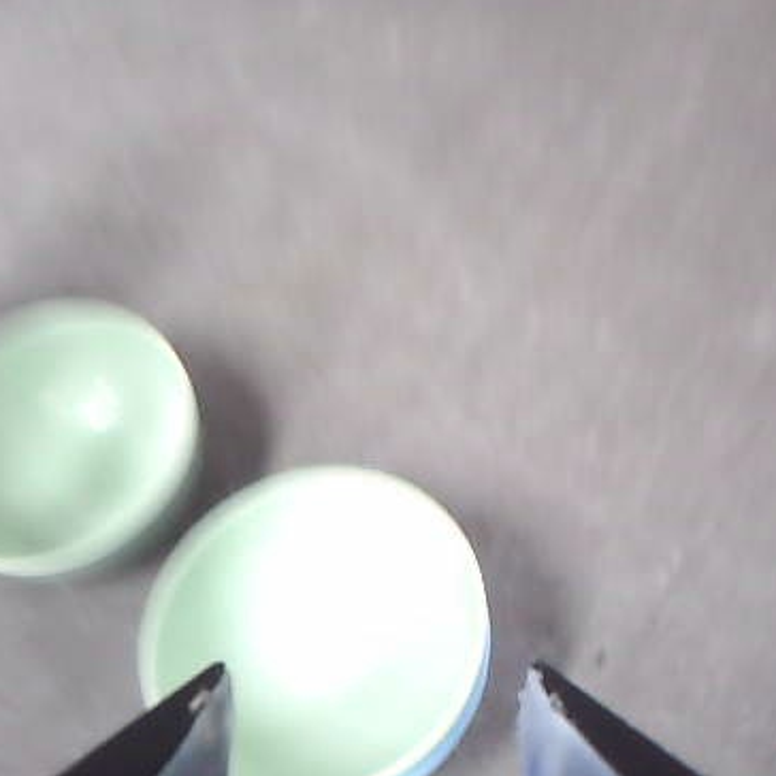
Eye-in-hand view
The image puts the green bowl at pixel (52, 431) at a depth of 48.9 cm.
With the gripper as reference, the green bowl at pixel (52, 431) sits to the left.
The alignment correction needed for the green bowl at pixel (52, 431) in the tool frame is 16.5 cm left and 7.1 cm down.
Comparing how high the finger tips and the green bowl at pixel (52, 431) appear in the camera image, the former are lower.
